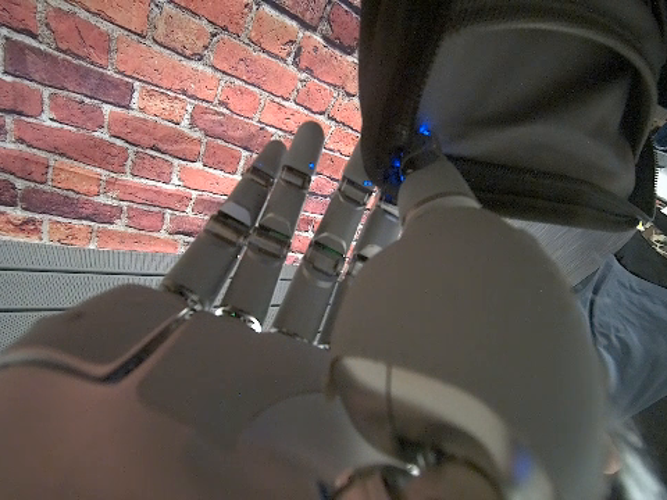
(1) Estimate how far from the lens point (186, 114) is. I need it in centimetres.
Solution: 66.0
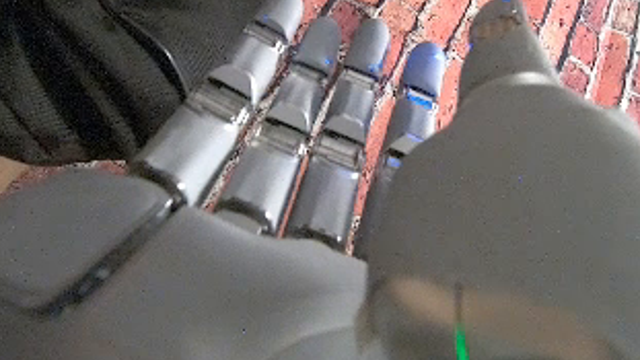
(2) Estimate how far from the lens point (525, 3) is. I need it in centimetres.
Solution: 81.6
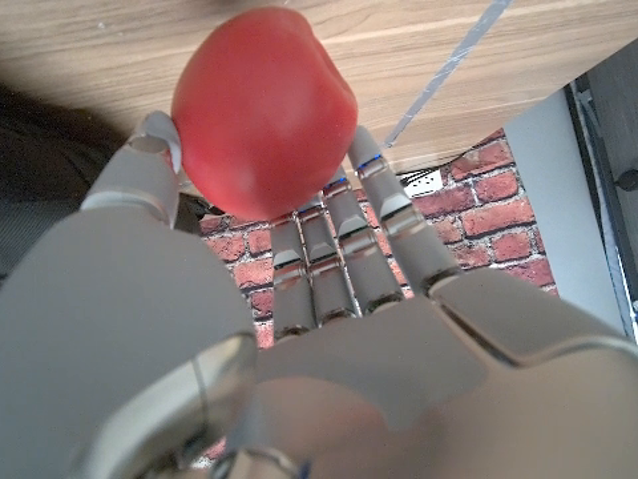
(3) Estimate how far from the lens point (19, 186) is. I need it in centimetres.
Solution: 15.0
